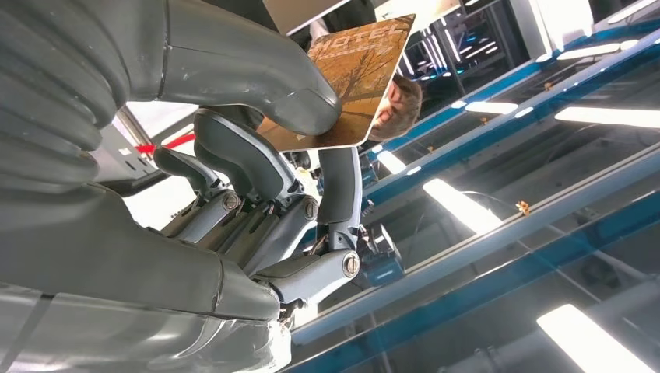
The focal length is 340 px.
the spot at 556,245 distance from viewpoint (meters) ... 2.3
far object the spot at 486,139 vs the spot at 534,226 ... spot at 486,139
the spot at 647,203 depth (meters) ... 2.2
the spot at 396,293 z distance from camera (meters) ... 2.6
